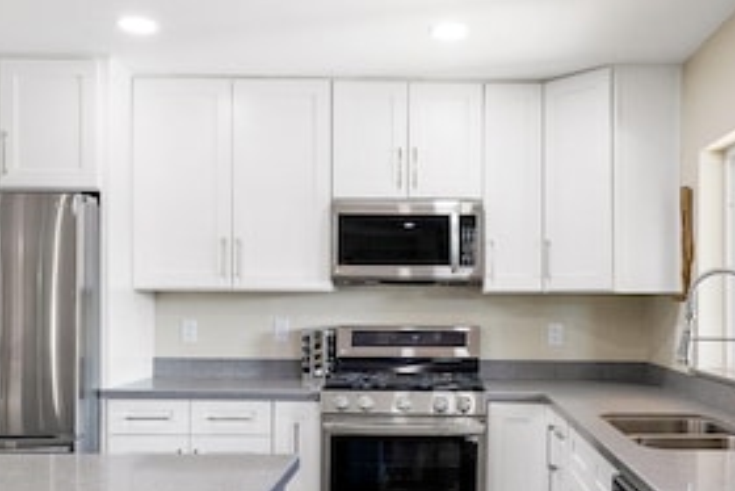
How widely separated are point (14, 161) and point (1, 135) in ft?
0.40

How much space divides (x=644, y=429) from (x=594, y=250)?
3.77 feet

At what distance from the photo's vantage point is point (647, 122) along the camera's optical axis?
143 inches

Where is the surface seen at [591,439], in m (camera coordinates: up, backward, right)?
(-0.57, -2.31, 0.66)

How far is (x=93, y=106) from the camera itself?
3807 millimetres

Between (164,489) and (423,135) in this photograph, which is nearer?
(164,489)

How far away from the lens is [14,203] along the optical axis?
3.67 metres

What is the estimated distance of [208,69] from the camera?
3.95 metres

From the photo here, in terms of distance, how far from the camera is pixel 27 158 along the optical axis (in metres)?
3.81

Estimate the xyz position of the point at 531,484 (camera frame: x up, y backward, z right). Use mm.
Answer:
(-1071, -3545, 738)

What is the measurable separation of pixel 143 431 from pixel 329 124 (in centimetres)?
164

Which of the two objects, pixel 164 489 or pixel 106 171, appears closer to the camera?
pixel 164 489

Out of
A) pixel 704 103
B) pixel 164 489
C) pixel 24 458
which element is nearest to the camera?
pixel 164 489

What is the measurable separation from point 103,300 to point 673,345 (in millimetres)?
2555

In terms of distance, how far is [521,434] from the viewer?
357 cm

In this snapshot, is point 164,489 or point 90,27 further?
point 90,27

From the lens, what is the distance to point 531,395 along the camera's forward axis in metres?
3.54

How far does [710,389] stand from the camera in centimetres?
299

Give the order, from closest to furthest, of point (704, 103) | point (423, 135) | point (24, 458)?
point (24, 458)
point (704, 103)
point (423, 135)

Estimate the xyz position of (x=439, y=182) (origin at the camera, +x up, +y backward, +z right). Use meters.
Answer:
(0.29, -3.94, 0.36)

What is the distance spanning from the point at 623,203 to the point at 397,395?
1.32 meters

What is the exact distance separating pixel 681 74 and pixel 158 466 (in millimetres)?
2825

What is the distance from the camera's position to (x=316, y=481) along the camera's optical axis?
12.0 feet
